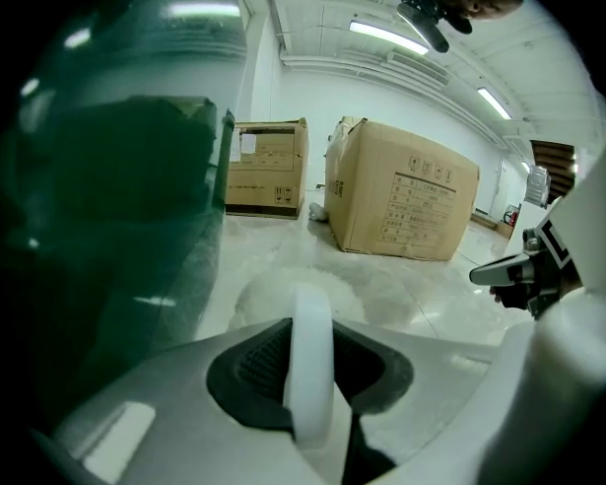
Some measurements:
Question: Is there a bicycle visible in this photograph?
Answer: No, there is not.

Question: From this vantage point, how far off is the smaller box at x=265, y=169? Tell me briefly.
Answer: Looks like 72.4 cm.

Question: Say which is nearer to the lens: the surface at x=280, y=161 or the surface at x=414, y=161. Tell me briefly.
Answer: The surface at x=414, y=161, by the look of it.

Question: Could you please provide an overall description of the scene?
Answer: The image is a wide-angle view of a bright indoor space with a pale, glossy floor and white walls. Cardboard boxes stand on the floor, and a large dark green surface fills the left side. Parts of robotic or gripping equipment appear in the foreground and at the right.

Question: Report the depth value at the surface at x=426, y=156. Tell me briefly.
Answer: The depth is 35.2 cm.

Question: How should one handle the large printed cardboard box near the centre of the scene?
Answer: It should be supported from beneath with both sides held securely, and kept upright in case its contents are fragile.

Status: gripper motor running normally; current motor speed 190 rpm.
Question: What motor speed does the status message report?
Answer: The reported motor speed is 190 rpm.

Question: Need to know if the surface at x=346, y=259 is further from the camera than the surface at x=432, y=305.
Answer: yes

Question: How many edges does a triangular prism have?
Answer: A triangular prism has nine edges.

